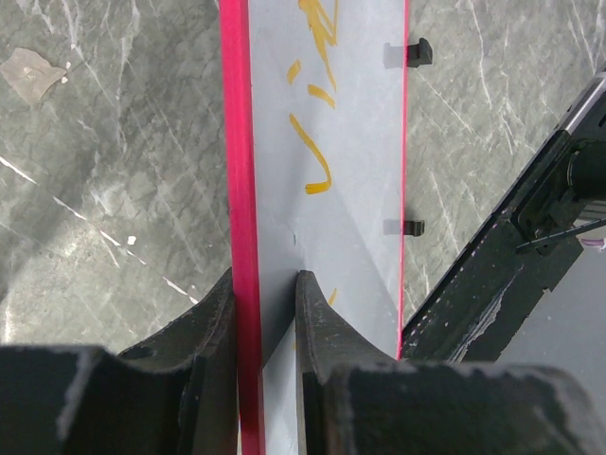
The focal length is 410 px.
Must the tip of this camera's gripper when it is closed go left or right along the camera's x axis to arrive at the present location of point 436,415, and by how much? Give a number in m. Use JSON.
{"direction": "right", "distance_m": 0.021}

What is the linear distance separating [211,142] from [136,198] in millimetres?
71

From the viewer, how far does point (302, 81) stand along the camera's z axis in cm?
14.0

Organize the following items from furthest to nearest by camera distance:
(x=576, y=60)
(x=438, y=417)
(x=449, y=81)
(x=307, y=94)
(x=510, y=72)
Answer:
(x=576, y=60)
(x=510, y=72)
(x=449, y=81)
(x=307, y=94)
(x=438, y=417)

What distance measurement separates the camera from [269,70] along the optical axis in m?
0.117

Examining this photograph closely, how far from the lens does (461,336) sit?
17.21 inches

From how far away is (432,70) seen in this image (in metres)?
0.382

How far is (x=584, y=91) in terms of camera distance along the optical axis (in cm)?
45.6

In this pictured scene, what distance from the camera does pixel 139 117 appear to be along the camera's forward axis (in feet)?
0.974

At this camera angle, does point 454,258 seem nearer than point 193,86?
No

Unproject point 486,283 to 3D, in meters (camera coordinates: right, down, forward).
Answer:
(0.194, 0.060, 0.438)

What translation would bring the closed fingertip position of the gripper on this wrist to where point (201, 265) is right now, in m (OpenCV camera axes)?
(-0.072, 0.013, 0.179)

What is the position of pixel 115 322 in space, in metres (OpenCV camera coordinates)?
(-0.146, 0.074, 0.310)

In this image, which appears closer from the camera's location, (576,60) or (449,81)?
(449,81)

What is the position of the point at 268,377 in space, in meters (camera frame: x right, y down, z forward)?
(-0.010, 0.045, 0.121)

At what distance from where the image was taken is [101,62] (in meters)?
0.283

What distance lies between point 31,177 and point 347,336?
281 mm

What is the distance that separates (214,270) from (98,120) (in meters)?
0.142

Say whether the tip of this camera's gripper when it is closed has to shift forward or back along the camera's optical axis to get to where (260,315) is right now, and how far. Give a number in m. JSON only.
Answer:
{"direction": "back", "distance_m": 0.032}

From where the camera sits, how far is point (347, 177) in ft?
0.654

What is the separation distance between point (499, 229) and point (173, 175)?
33.1 centimetres

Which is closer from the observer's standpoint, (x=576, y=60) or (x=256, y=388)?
(x=256, y=388)

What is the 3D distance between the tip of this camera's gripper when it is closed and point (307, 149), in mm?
48

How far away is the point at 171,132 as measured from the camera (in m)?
0.306

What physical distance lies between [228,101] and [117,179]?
225 millimetres

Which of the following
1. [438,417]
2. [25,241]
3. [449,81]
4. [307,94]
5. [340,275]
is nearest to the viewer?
[438,417]

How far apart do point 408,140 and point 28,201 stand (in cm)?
31.5
